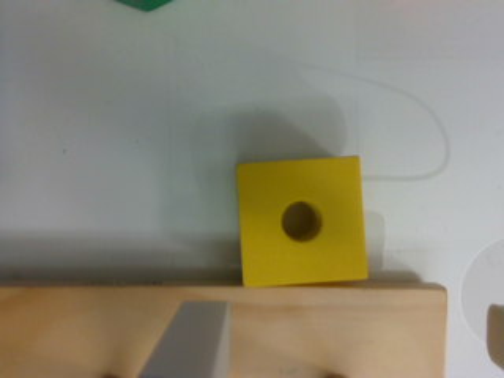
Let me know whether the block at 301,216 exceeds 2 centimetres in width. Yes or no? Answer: Yes
